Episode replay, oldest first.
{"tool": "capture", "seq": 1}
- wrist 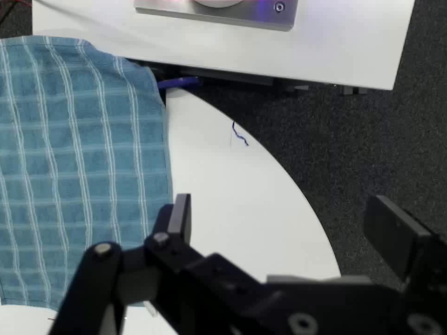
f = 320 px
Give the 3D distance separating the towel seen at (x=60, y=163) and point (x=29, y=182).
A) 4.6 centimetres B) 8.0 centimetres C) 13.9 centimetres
B
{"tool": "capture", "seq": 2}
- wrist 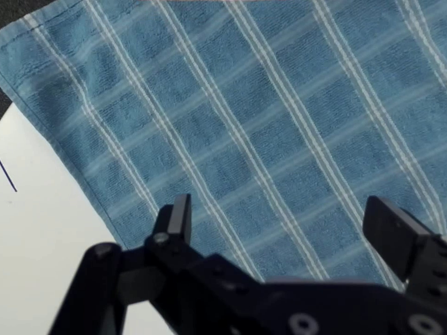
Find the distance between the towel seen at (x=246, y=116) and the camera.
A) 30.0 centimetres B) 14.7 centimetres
A
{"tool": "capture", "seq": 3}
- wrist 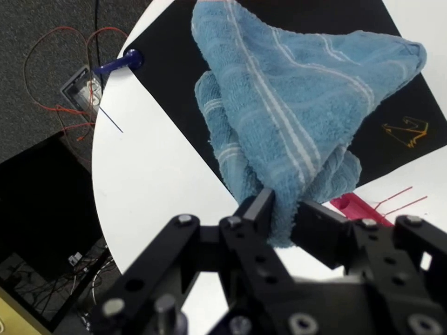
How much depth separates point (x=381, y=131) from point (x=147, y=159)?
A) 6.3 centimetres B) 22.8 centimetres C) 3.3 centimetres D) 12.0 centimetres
D
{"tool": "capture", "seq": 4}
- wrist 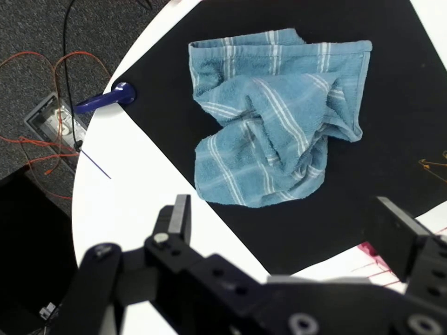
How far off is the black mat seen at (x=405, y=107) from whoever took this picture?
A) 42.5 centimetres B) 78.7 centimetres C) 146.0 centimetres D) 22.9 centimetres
A
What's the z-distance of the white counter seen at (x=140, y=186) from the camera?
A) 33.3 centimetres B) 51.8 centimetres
B
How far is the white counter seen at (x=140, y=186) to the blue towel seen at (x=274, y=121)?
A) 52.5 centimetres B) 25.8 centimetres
B
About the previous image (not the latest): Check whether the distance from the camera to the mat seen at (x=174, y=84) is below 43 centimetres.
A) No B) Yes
A
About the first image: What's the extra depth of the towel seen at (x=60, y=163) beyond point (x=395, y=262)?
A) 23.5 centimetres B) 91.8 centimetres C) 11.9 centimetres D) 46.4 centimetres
D
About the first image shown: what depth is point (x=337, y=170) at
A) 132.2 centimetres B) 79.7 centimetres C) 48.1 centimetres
A
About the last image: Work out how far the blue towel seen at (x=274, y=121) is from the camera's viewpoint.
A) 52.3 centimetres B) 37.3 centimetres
B
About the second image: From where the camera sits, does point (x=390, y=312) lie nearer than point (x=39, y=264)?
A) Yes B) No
A
